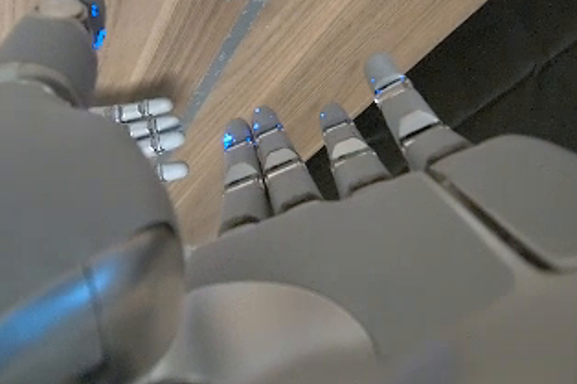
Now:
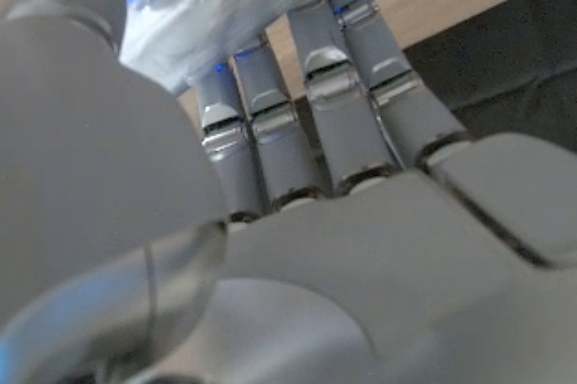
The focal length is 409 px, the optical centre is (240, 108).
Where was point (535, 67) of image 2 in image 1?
[529, 57]
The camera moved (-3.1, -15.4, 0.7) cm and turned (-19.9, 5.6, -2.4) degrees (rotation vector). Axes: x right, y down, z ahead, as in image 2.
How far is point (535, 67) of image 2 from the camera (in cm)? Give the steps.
Same point in image 1: (529, 57)
Lens distortion: small
With the camera's turn undone = (529, 57) rotated by (19.9, -5.6, 2.4) degrees = (503, -79)
Disparity in y = -79 - 67 = -146 px
Pixels from centre = -79 - 108 = -187 px
Depth = (focal length * move down - pixels from centre * move ahead) / disparity = (409 * (-15.4) - (-187) * 0.7) / (-146) = (-6298.6 - (-130.9)) / (-146) = -6167.7 / (-146) = 42.2 cm
